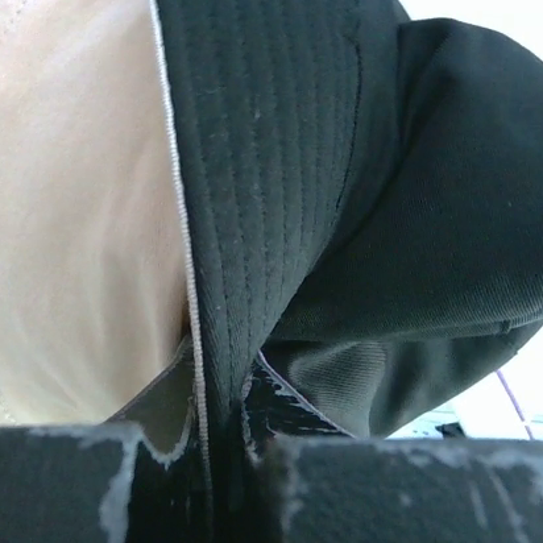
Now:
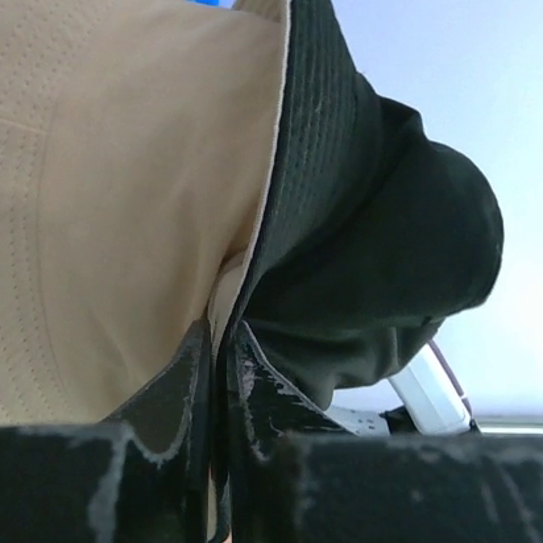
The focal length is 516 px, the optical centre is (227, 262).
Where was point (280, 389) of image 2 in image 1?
on the gripper
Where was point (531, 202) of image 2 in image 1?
out of view
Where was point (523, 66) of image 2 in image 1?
out of view
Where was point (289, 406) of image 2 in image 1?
on the gripper
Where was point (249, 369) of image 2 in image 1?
on the gripper
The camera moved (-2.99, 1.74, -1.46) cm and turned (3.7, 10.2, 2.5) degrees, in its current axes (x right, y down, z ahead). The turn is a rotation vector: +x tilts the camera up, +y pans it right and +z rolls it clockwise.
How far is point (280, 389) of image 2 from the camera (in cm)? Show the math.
In image 1: it moves with the camera, so can't triangulate
Estimated depth ≈ 9.4 cm
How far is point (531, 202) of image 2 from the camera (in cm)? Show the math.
In image 1: out of view, so can't triangulate
Estimated depth ≈ 79.6 cm
